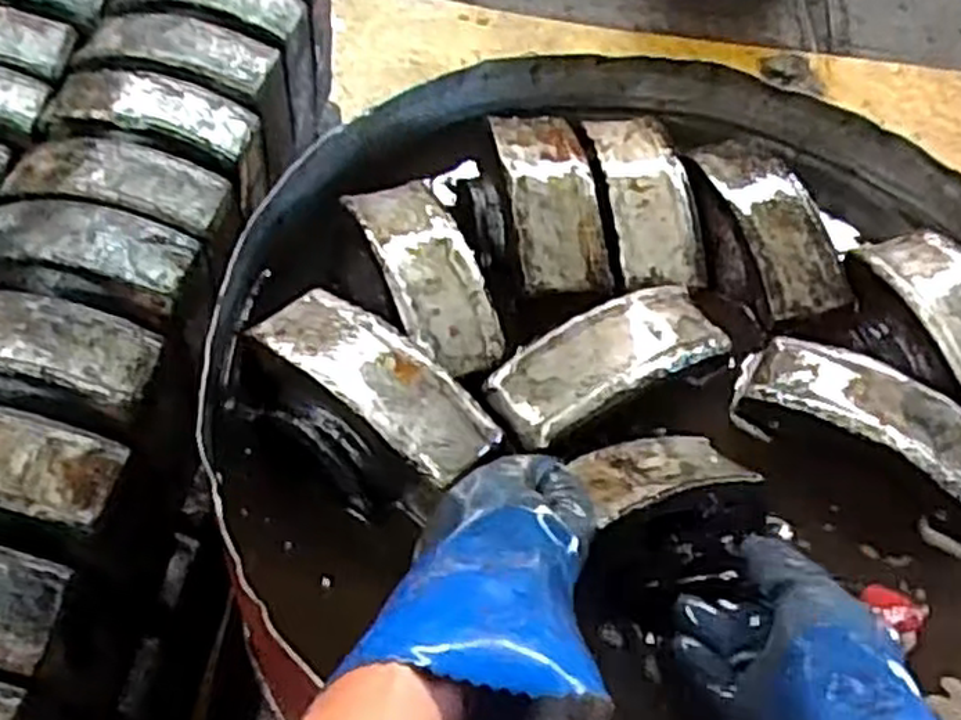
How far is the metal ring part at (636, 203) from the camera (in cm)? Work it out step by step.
Edge pixels: (627, 118), (670, 284)
True size across the view ≈ 12.1 cm
Size in pixels = √((670 − 627)² + (284 − 118)²) = 171 px
Focal length ≈ 930 px
Distance from the camera = focal length × true size ÷ size in pixels = 930 × 12.1 ÷ 171 = 65.8 cm
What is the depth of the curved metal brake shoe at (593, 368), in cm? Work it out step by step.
Edge pixels: (497, 414), (700, 309)
True size across the view ≈ 14.1 cm
Size in pixels = √((700 − 497)² + (414 − 309)²) = 229 px
Distance from the camera = focal length × true size ÷ size in pixels = 930 × 14.1 ÷ 229 = 57.3 cm
